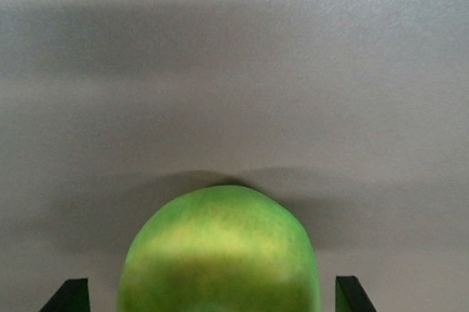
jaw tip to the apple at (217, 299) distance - 29 mm
